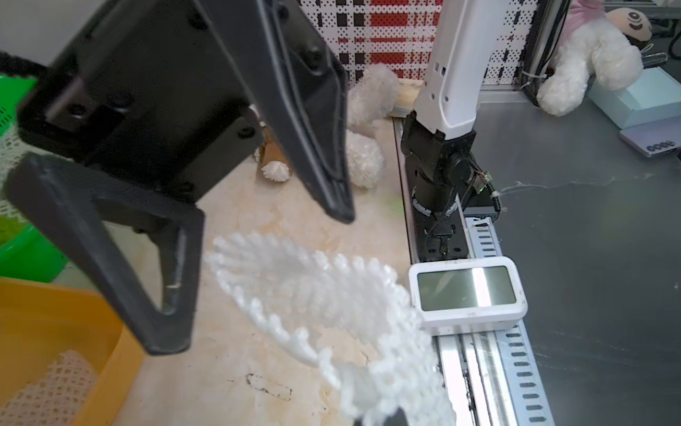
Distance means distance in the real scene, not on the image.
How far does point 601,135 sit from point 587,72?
12.3 cm

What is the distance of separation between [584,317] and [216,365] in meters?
0.452

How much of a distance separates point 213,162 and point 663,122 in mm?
811

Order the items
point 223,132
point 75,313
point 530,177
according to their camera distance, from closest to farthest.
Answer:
point 223,132, point 75,313, point 530,177

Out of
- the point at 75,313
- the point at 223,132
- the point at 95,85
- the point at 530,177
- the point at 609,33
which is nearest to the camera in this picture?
the point at 95,85

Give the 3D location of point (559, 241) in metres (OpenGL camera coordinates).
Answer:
(0.324, -0.040, -0.483)

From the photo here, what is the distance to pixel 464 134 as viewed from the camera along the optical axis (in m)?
0.404

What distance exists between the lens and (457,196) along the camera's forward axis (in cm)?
53.8

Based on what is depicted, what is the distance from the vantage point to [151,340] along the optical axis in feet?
0.386

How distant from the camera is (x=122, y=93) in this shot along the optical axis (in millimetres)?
133

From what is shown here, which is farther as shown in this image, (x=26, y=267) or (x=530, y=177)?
(x=530, y=177)

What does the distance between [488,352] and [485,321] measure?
42 mm

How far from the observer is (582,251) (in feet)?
1.545

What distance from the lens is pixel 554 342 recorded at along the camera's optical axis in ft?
1.297

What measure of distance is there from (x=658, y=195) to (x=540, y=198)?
0.201 meters

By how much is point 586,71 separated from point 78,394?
0.903m

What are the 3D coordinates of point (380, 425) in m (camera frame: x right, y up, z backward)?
(0.010, -0.048, -0.082)

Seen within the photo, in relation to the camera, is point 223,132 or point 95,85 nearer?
point 95,85

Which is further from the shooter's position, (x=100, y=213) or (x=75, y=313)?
(x=75, y=313)

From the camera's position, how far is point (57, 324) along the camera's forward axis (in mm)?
451

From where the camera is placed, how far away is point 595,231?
19.28 inches

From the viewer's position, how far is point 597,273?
0.447 meters

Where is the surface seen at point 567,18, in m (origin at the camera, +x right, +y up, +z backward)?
(0.457, 0.364, -0.674)
